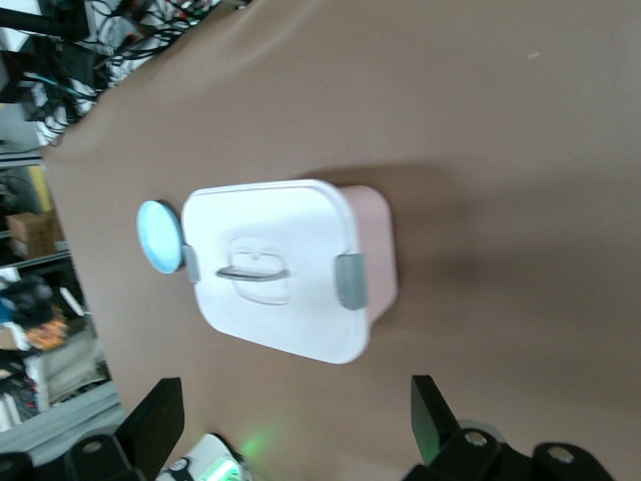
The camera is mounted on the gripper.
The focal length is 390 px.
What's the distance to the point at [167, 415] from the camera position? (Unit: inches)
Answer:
Estimated at 5.3in.
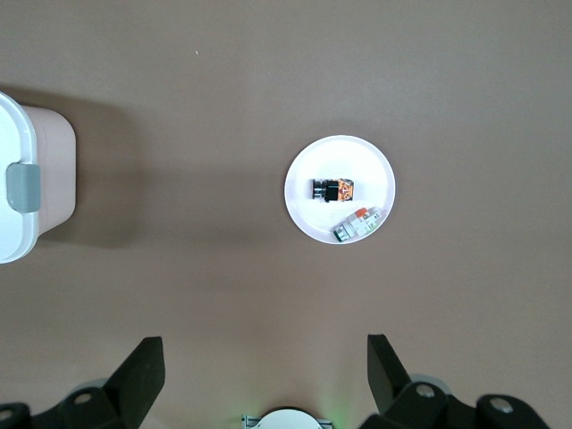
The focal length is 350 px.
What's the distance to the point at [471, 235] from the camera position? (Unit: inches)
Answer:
Estimated at 23.8in.
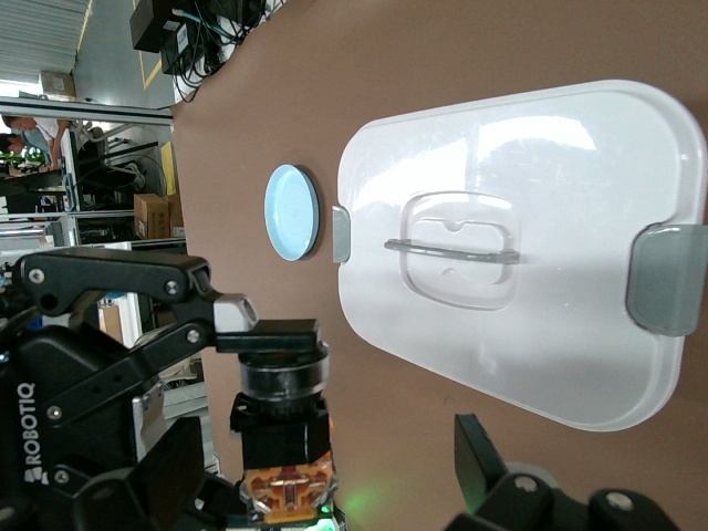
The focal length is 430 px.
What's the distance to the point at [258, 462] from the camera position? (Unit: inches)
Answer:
Estimated at 6.3in.
